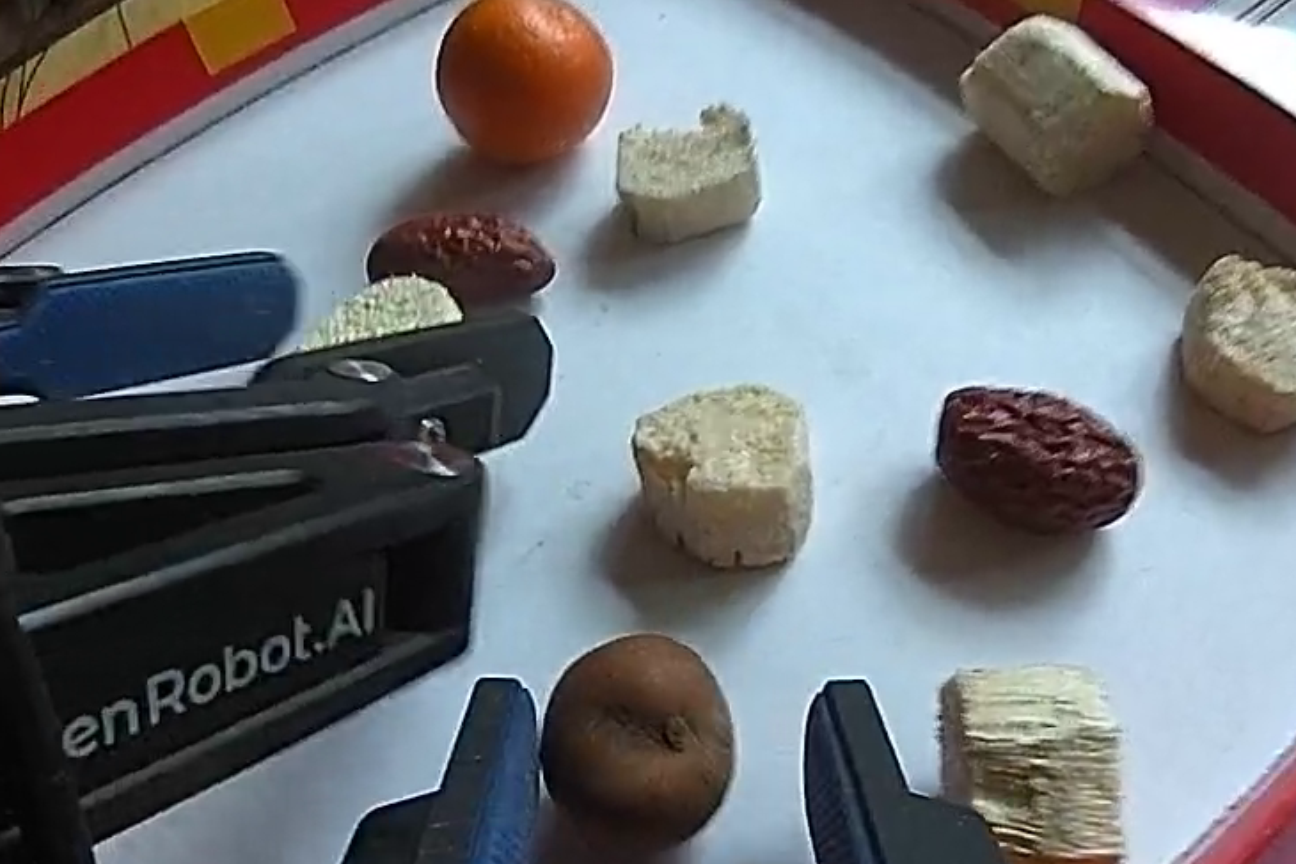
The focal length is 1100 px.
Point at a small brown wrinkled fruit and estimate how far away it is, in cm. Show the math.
Pixel: (1023, 456)
Edge pixels: (1032, 531), (1044, 393)
Span in pixels = √((1044 − 1032)² + (531 − 393)²) = 139 px
True span ≈ 1.9 cm
Depth = focal length × true span / span in pixels = 1100 × 1.9 / 139 = 15.0 cm
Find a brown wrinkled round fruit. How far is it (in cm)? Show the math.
Pixel: (640, 730)
Edge pixels: (638, 634), (638, 843)
Span in pixels = 843 − 634 = 209 px
True span ≈ 2.4 cm
Depth = focal length × true span / span in pixels = 1100 × 2.4 / 209 = 12.6 cm
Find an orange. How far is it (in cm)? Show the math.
Pixel: (521, 64)
Edge pixels: (452, 120), (594, 26)
Span in pixels = √((594 − 452)² + (120 − 26)²) = 170 px
True span ≈ 3.2 cm
Depth = focal length × true span / span in pixels = 1100 × 3.2 / 170 = 20.7 cm
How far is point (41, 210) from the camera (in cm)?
23.5
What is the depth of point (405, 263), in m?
0.182
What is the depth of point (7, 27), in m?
1.371
